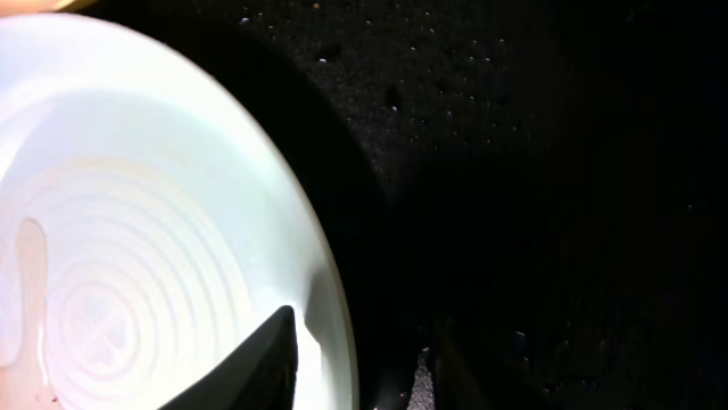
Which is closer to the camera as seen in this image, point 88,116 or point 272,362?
point 272,362

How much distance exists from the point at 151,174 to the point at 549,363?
0.126 meters

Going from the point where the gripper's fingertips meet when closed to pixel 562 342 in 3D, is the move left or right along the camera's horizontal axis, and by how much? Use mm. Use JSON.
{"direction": "right", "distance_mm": 50}

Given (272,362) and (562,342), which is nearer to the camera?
(272,362)

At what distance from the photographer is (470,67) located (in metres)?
0.093

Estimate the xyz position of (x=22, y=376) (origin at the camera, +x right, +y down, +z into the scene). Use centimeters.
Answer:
(-12.2, 6.2, 13.3)

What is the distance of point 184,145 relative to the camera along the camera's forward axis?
0.371 feet

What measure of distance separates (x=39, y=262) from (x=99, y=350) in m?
0.038

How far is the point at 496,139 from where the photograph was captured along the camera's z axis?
92mm

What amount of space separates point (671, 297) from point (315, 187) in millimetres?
91

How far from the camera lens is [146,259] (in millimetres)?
119

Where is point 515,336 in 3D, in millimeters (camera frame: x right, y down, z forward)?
(39, 34, 93)

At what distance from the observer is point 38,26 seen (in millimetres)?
114

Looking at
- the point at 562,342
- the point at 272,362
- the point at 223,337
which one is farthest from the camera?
the point at 223,337

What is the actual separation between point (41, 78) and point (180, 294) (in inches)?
3.34

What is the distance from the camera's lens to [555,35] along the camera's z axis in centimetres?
8.7

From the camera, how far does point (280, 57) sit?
0.104m

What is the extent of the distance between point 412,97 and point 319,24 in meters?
0.033

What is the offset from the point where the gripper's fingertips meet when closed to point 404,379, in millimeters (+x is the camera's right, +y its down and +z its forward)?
(12, 13, 5)

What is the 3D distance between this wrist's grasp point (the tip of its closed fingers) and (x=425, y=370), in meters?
0.021

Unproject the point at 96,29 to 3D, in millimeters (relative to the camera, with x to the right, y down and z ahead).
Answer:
(-80, -53, 110)

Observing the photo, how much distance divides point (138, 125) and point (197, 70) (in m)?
0.030

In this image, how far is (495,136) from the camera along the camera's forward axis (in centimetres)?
9.2

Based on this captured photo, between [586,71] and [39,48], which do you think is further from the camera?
[39,48]

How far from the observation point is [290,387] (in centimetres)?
8.7

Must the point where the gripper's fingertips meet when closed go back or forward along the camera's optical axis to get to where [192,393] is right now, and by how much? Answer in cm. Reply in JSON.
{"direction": "back", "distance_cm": 3.8}

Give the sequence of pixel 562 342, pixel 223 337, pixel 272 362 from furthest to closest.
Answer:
1. pixel 223 337
2. pixel 562 342
3. pixel 272 362
